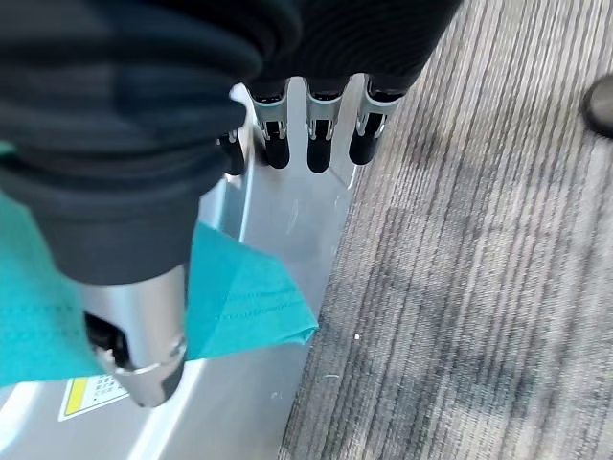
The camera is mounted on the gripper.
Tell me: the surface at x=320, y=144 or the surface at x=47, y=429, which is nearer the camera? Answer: the surface at x=47, y=429
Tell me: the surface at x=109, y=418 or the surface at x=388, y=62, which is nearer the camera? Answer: the surface at x=388, y=62
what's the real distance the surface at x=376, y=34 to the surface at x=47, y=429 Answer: 163 mm
